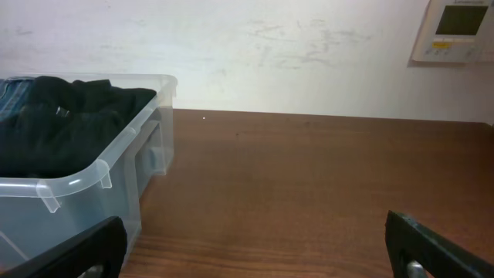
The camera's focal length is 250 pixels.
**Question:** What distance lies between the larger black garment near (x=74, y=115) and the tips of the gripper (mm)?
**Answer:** 249

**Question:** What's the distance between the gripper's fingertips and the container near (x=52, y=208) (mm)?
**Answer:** 166

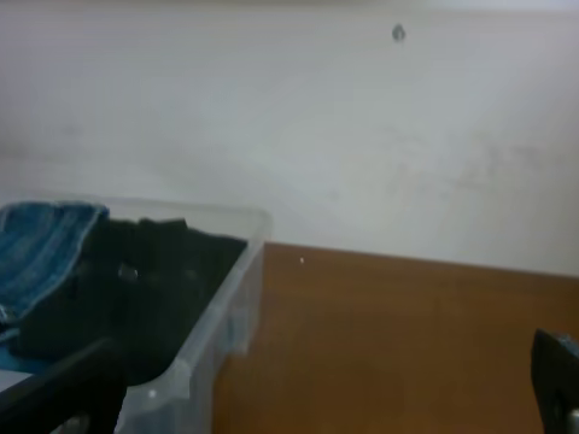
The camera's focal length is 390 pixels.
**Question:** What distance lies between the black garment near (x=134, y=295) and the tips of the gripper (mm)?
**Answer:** 226

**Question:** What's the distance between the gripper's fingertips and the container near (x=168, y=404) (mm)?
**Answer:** 179

